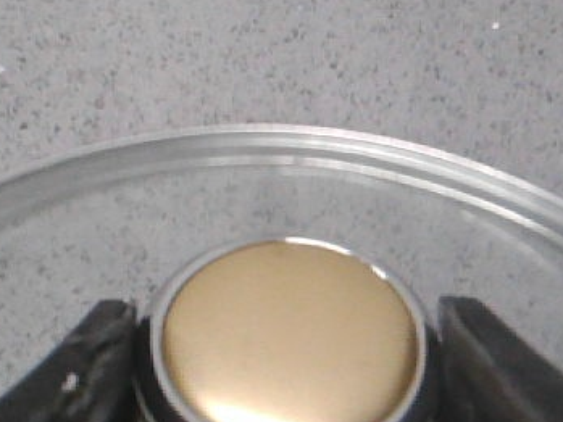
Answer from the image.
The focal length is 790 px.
Question: Determine whether the spot at (x=154, y=377) or the spot at (x=115, y=37) is closer to the camera.
Answer: the spot at (x=154, y=377)

Question: Determine whether the spot at (x=279, y=342) or the spot at (x=215, y=223) is closer to the camera.
Answer: the spot at (x=279, y=342)

Question: Camera distance of the spot at (x=184, y=158)?
Answer: 25.3 cm

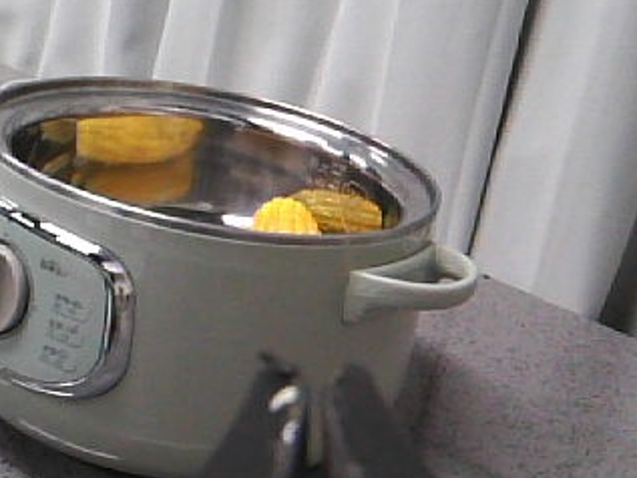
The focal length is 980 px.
Question: Determine whether the spot at (x=43, y=143) or the pot seen at (x=179, y=284) is closer to the camera.
Answer: the pot seen at (x=179, y=284)

Question: Determine whether the spot at (x=547, y=358) or the corn seen at (x=318, y=209) is closer to the camera.
Answer: the corn seen at (x=318, y=209)

Question: Camera distance of the spot at (x=408, y=258)?
Answer: 45.8 cm

